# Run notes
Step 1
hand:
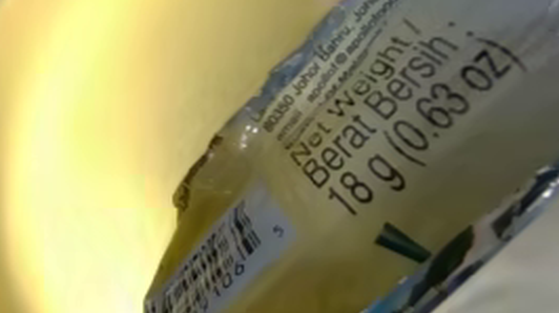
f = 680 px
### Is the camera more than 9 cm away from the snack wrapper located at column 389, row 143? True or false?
false

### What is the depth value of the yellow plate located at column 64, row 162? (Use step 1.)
about 15.8 cm

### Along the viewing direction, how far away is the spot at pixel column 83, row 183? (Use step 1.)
about 15.8 cm

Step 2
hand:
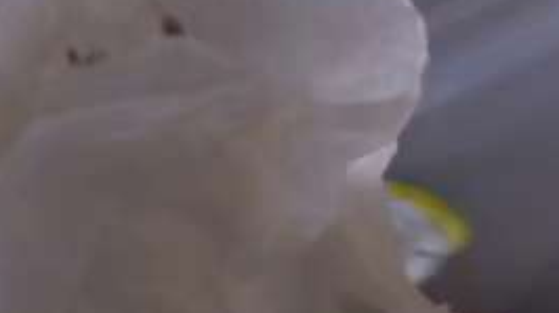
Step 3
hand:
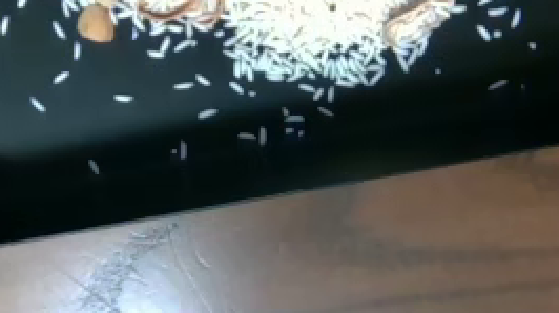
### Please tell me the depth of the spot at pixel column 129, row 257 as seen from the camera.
about 26.5 cm

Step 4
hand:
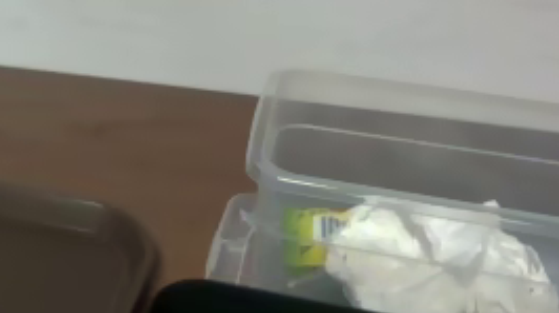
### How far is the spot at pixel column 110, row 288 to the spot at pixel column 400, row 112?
about 19.1 cm

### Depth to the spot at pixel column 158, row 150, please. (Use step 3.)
about 25.4 cm

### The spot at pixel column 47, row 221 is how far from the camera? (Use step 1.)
about 15.7 cm

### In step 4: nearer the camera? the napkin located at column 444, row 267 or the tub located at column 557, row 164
the napkin

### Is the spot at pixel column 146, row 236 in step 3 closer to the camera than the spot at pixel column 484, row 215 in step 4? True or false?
true

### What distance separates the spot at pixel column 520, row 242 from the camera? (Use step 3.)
about 27.9 cm

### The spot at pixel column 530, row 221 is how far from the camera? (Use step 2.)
about 30.7 cm

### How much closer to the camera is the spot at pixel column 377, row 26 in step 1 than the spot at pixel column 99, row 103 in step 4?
48.8 cm

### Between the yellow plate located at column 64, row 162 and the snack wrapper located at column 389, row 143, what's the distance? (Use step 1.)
about 11.0 cm

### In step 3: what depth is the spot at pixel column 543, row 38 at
about 26.2 cm

